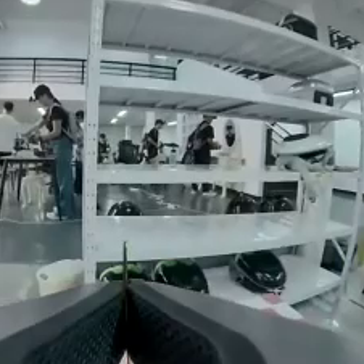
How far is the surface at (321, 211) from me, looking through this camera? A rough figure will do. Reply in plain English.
The camera is separated from the surface at (321, 211) by 2.20 metres.
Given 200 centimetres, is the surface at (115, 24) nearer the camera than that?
yes
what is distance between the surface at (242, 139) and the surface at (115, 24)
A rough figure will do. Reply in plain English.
The surface at (115, 24) lies at a distance from the surface at (242, 139) of about 3.75 metres.
